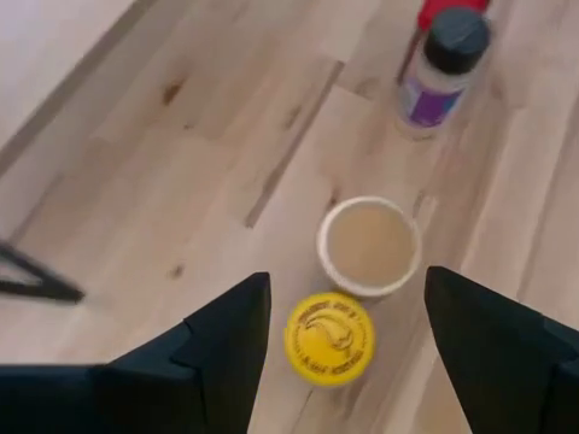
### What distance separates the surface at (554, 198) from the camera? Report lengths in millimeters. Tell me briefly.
I'd say 342 millimetres.

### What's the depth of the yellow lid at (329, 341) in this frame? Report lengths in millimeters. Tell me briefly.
It's about 201 millimetres away.

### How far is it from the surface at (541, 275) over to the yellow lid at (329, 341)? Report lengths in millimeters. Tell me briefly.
Roughly 227 millimetres.

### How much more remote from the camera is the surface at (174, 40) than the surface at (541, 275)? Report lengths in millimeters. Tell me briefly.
Just about 84 millimetres.

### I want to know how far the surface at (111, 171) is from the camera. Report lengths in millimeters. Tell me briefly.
It's 357 millimetres away.

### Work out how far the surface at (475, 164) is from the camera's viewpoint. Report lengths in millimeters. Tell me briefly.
I'd say 354 millimetres.

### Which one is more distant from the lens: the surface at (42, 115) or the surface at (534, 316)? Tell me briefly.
The surface at (42, 115) is the more distant one.

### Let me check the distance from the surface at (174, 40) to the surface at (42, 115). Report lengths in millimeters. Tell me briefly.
It's about 231 millimetres.

